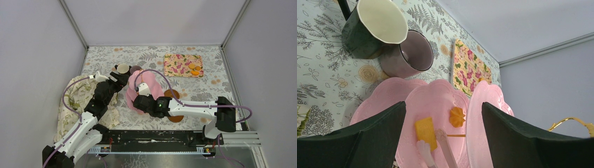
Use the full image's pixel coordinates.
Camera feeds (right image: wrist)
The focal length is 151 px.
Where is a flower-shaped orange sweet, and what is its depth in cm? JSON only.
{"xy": [457, 116], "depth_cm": 30.2}
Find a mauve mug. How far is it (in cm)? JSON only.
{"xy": [413, 54], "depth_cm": 36.6}
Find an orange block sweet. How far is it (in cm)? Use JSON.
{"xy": [425, 129], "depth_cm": 24.5}
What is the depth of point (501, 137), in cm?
9.8
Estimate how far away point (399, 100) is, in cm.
33.7
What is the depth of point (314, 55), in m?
0.246
